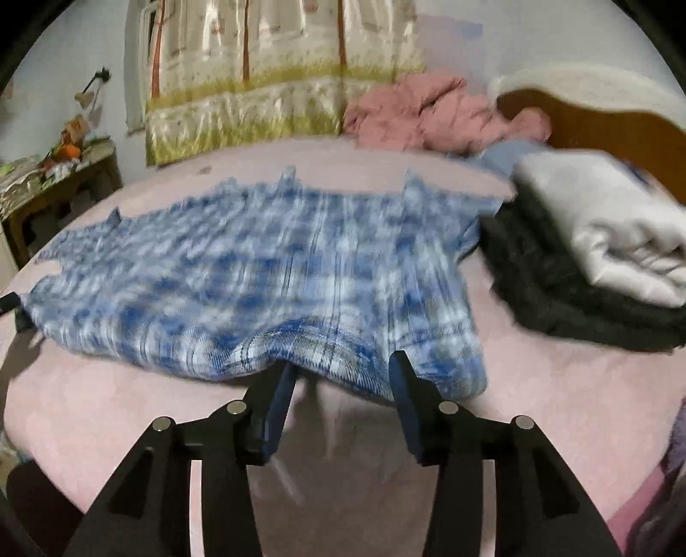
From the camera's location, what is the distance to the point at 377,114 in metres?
0.918

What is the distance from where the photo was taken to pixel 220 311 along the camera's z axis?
0.181 m

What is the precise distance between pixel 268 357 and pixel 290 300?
0.078 m

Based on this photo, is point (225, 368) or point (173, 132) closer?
point (225, 368)

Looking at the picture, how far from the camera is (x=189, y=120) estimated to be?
1.000 m

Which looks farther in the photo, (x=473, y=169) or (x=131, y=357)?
(x=473, y=169)

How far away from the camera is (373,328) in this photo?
0.165 m

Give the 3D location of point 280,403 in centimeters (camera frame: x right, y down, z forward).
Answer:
(-2.2, 4.1, 8.7)

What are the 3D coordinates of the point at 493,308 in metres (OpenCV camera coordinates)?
(0.124, 0.015, 0.188)

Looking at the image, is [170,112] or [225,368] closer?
[225,368]

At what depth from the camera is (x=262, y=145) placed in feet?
3.473

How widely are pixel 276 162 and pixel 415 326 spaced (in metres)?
0.740

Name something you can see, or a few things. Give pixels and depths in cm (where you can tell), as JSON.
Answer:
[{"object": "cluttered wooden side table", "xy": [55, 184]}, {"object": "brown wooden headboard", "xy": [600, 124]}, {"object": "folded dark charcoal knit", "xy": [570, 295]}, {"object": "folded white fluffy garment", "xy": [609, 227]}, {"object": "crumpled pink quilt", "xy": [433, 115], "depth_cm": 74.9}]

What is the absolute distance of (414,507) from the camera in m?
0.083

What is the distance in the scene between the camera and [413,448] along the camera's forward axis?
2.69 inches

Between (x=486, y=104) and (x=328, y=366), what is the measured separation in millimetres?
965

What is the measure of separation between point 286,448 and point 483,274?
8.68 inches

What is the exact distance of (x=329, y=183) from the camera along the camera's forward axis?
50.0cm
